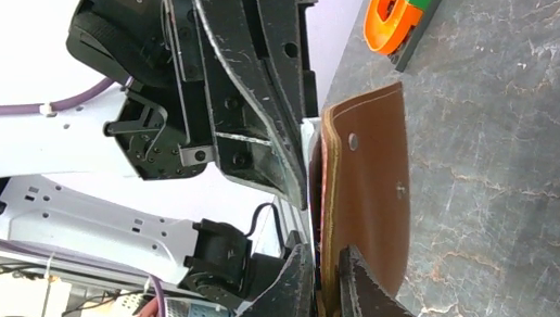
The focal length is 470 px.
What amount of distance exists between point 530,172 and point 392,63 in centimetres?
28.7

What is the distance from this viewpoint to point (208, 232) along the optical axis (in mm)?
561

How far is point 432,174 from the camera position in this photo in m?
0.37

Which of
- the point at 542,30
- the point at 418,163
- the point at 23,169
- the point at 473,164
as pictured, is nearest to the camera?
the point at 542,30

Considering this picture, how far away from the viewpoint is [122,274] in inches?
35.67

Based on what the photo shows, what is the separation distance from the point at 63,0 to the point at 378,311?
77.9 cm

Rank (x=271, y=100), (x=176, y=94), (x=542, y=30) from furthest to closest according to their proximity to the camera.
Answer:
(x=176, y=94) > (x=542, y=30) > (x=271, y=100)

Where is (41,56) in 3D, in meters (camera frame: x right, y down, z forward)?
(-0.358, -0.151, 0.770)

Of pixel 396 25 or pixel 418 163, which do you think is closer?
pixel 418 163

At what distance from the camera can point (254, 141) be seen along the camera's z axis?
0.765 ft

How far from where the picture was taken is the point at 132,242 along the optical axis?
20.24 inches

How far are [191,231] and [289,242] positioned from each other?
0.601 ft

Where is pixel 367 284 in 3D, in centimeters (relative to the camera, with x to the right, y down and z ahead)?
(2.0, 2.9, 10.3)

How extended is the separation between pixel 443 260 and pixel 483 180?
0.06 metres

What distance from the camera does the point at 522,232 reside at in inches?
9.82

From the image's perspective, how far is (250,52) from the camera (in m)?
0.23

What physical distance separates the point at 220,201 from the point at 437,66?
0.55 m

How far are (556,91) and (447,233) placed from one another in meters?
0.12

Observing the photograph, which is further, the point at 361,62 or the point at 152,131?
the point at 361,62

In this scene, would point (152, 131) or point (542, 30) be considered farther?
point (152, 131)

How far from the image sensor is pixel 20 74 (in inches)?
30.53

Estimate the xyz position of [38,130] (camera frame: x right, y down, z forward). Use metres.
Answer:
(-0.187, -0.020, 0.391)

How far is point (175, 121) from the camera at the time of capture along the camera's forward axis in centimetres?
34.5
